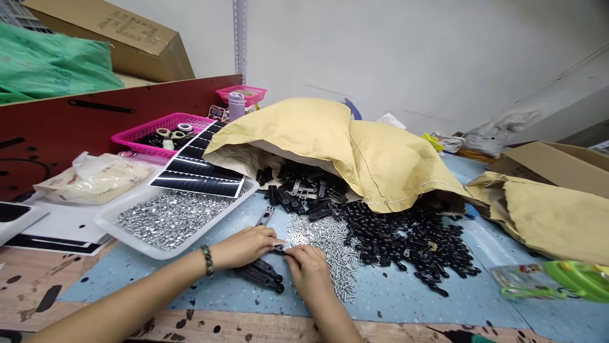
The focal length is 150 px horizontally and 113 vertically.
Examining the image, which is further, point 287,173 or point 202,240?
point 287,173

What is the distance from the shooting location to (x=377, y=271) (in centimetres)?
34.7

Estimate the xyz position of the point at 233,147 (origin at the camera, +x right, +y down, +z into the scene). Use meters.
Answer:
(-0.187, -0.090, 0.422)

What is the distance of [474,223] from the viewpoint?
0.557 meters

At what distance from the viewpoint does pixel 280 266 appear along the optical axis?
0.309 m

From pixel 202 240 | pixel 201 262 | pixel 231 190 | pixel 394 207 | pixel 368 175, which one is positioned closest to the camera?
pixel 201 262

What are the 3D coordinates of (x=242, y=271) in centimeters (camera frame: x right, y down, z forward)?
(-10.5, 23.9, 27.2)

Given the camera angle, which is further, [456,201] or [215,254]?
[456,201]

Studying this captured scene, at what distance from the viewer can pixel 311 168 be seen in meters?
0.535

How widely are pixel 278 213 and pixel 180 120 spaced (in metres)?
0.571

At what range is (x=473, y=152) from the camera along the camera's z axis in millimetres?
1705

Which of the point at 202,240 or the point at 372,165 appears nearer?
the point at 202,240

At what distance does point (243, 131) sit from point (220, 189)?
0.694 feet

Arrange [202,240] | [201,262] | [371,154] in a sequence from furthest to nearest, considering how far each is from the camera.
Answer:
[371,154] → [202,240] → [201,262]

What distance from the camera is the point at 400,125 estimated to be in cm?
113.3

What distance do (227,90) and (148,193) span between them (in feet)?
2.390

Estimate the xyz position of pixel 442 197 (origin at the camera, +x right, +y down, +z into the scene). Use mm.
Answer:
(605, 143, 637)

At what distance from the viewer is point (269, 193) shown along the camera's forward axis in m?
0.421

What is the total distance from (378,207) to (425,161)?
0.287 m

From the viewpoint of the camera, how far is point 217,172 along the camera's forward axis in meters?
0.398

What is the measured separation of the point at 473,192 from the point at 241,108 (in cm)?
131.1

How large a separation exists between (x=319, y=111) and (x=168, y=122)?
1.747 feet

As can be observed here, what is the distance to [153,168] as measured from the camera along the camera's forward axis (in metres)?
0.387
